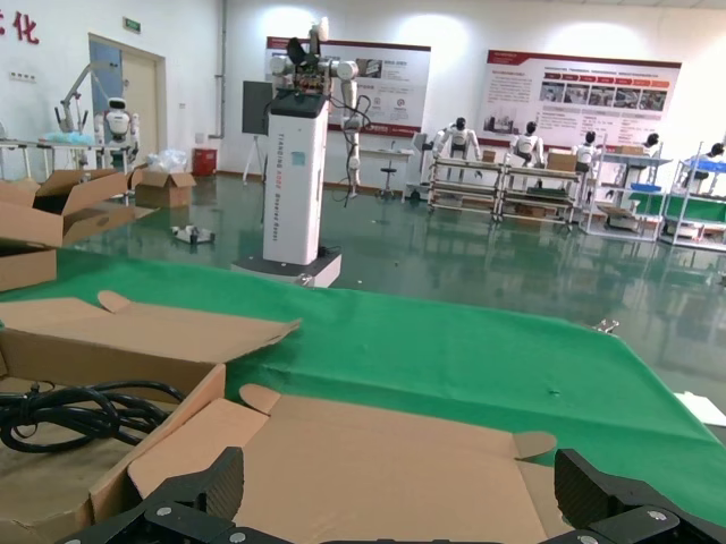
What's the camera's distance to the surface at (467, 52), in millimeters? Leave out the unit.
6114
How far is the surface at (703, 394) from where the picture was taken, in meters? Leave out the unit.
2.300
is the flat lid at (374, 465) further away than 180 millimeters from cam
yes
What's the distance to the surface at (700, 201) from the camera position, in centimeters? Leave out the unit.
481.8
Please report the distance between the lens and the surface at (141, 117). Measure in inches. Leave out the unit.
241.3
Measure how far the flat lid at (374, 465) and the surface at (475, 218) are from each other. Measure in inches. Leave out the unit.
233.3
